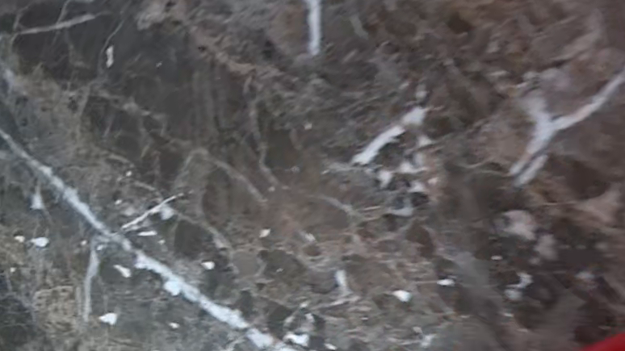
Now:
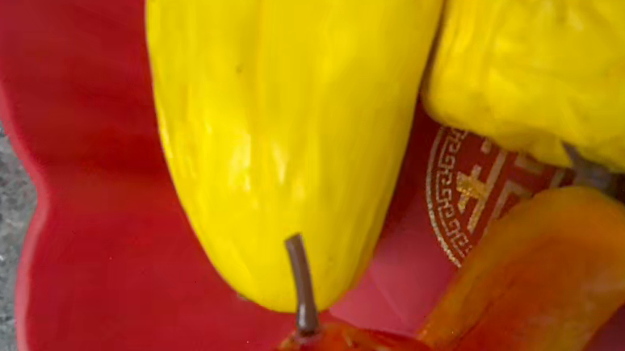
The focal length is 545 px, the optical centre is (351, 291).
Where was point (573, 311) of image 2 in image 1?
out of view
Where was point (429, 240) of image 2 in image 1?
out of view
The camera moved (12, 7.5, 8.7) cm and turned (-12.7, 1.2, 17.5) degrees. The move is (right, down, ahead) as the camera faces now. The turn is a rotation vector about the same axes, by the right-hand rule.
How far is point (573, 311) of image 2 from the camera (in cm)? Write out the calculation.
Match in image 1: out of view, so can't triangulate
Depth ≈ 11.6 cm
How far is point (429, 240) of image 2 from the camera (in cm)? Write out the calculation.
Match in image 1: out of view, so can't triangulate
Depth ≈ 15.8 cm
